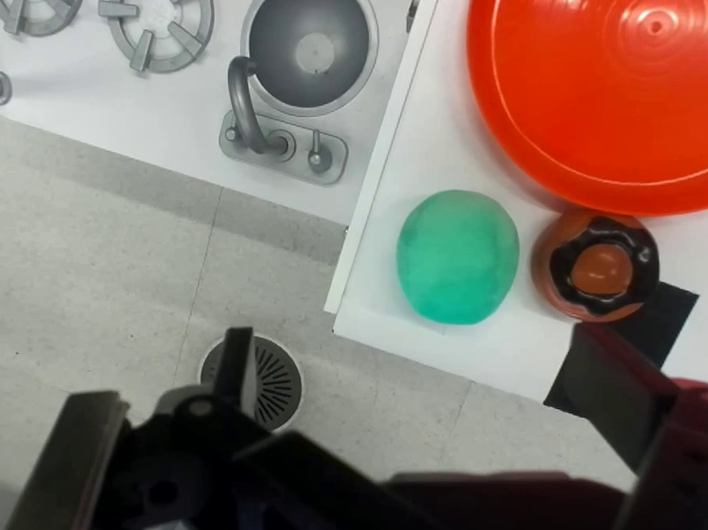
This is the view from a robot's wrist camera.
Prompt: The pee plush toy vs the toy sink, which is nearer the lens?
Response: the pee plush toy

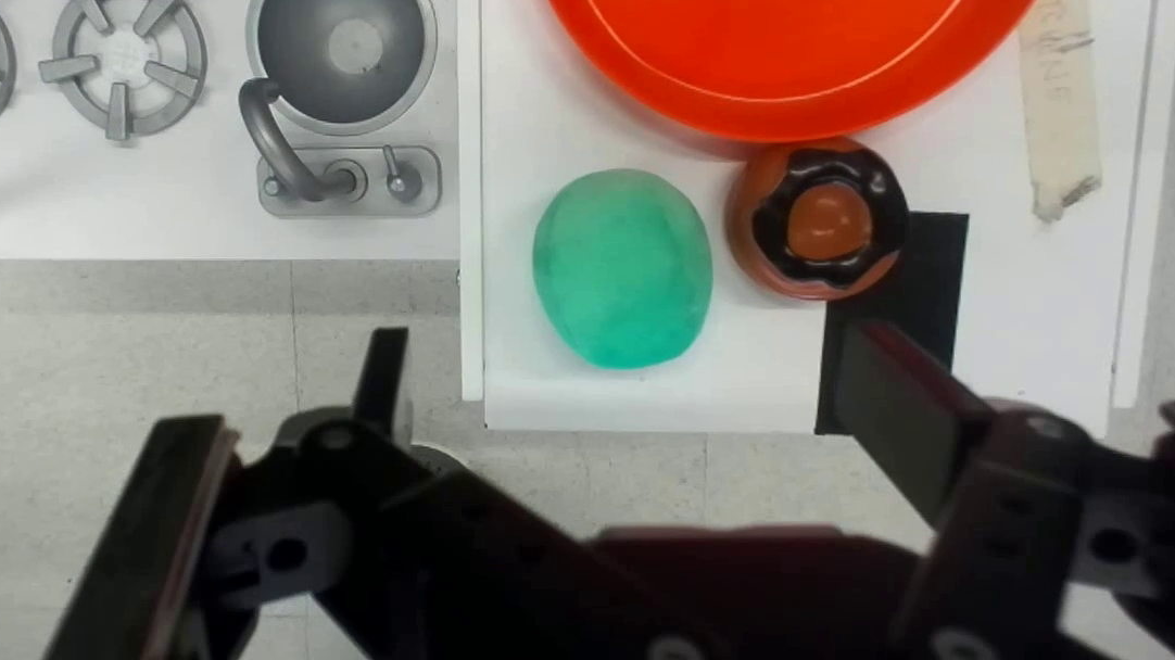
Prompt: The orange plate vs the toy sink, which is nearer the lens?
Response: the orange plate

